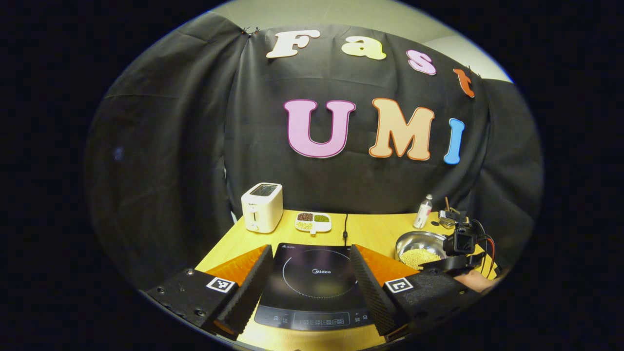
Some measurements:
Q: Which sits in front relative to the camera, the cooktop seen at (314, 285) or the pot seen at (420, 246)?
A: The cooktop.
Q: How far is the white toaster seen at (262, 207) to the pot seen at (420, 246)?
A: 61.8 cm.
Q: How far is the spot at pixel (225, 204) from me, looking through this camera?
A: 79.3 cm.
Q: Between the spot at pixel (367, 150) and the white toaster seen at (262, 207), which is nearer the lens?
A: The white toaster seen at (262, 207).
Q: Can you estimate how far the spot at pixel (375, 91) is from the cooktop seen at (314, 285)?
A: 83.0 cm.
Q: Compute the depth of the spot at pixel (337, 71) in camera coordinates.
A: 56.1 cm.
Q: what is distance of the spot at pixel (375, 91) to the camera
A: 56.1 cm.
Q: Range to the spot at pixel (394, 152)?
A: 63.0 cm.
